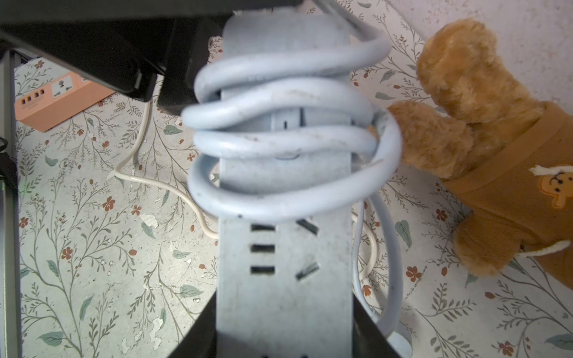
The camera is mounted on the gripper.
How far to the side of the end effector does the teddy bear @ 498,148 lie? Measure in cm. Right: 22.1 centimeters.
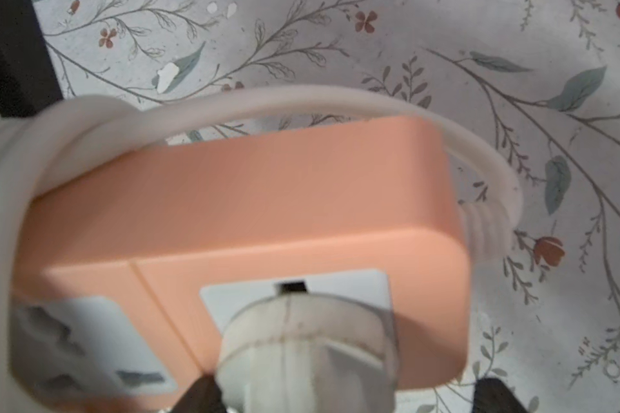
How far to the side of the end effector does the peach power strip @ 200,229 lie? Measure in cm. Left: 2.7 centimeters.
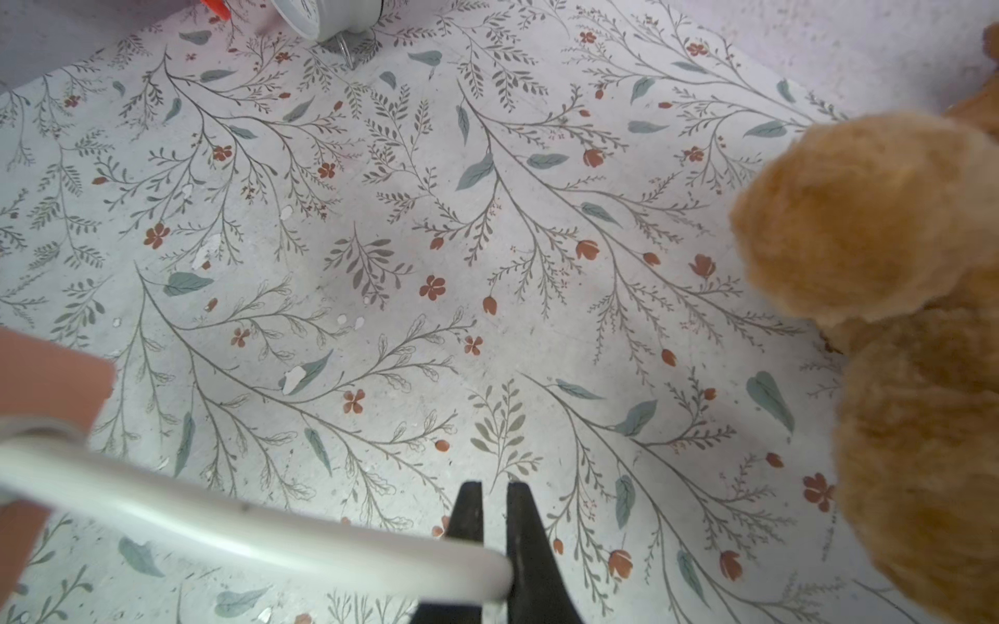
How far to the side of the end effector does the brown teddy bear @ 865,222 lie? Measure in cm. Right: 10.1 centimeters.
